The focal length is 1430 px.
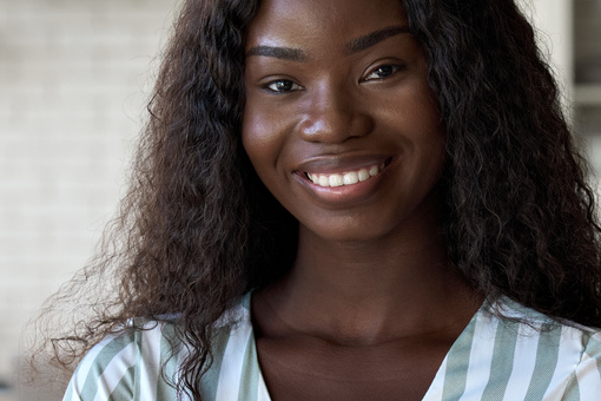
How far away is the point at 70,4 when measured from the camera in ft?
15.8

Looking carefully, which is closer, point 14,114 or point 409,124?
point 409,124

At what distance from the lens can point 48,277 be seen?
4877 mm

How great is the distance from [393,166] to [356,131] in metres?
0.07

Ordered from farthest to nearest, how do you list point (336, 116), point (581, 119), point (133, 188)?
point (581, 119) > point (133, 188) > point (336, 116)

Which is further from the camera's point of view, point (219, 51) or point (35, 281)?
point (35, 281)

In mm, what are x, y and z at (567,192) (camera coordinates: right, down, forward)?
(288, -8, 1531)

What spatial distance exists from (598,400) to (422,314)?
8.3 inches

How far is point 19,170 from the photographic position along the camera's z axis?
4871 millimetres

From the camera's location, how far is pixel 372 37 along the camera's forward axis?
137 centimetres

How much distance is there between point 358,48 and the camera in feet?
4.48

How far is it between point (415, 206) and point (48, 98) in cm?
356

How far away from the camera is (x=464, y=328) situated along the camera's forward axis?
1473mm

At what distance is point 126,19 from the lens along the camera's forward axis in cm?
481

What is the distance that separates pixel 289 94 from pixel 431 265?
245 mm

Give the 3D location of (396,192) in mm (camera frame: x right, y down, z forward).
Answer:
(93, -7, 1392)

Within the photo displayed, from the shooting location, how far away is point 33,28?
15.9ft

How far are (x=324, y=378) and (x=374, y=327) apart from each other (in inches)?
2.9

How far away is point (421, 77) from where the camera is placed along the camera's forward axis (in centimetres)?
139

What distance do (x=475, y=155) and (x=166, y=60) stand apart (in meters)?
0.36

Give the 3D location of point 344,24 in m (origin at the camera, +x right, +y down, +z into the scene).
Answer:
(0.04, -0.17, 1.36)

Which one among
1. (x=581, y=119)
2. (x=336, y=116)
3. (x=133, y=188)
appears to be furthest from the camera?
(x=581, y=119)
